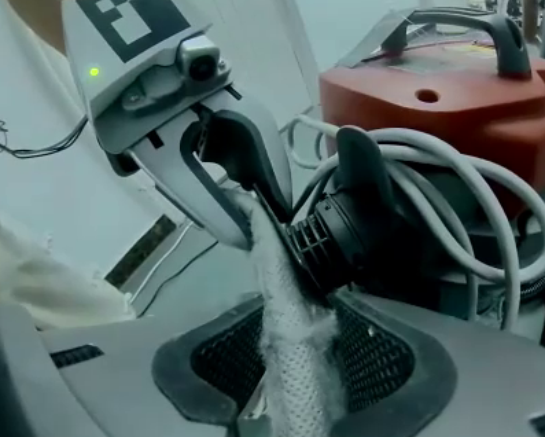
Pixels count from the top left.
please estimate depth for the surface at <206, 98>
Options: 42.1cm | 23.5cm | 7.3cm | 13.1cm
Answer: 13.1cm
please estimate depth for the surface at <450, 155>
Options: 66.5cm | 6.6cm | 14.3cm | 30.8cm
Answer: 6.6cm
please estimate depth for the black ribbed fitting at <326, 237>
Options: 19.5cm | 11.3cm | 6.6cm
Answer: 11.3cm
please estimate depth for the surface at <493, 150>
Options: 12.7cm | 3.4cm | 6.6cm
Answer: 6.6cm
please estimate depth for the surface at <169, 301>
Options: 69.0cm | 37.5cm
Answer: 69.0cm
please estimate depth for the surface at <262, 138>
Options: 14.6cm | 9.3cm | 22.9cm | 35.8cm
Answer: 14.6cm
